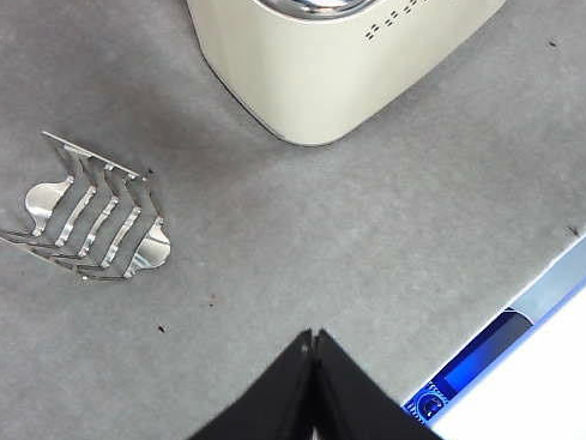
From where the picture was taken, pixel <544, 361> is about 395 millimeters away.
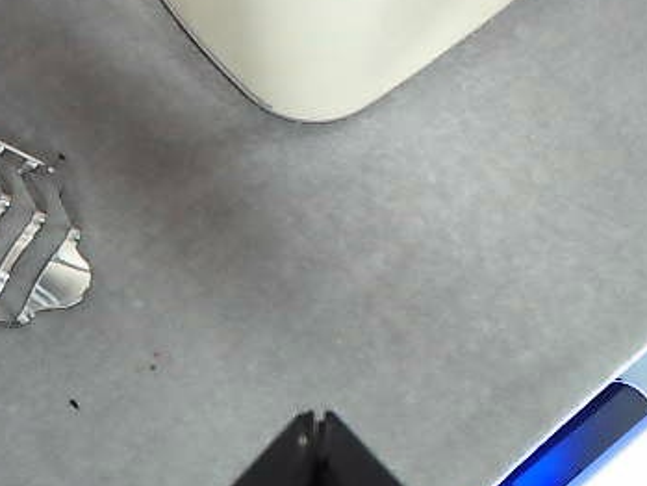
From where the picture was taken, pixel <4, 147> is about 425 millimeters away.
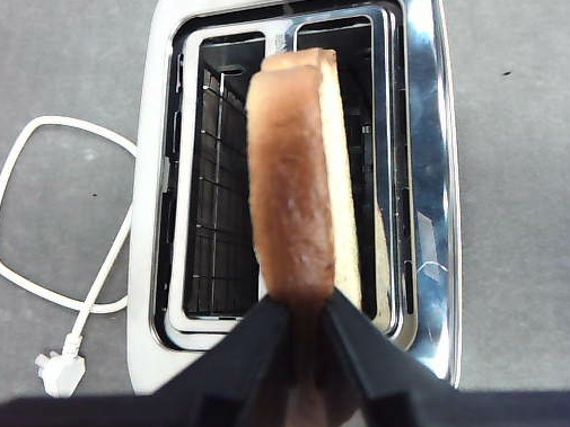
From where the picture was taken, pixel <18, 362> is about 498 millimeters away.
